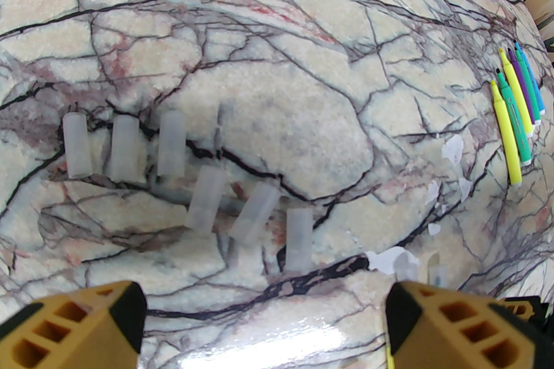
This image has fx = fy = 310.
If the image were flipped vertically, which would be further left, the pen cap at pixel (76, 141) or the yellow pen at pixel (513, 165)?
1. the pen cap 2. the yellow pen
1.
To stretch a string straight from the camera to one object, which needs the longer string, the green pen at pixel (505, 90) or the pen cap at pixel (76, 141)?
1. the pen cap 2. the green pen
2.
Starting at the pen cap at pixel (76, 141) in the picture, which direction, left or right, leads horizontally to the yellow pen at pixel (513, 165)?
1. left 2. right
2.
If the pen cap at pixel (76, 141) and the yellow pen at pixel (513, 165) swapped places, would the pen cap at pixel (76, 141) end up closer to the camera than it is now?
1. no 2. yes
1.
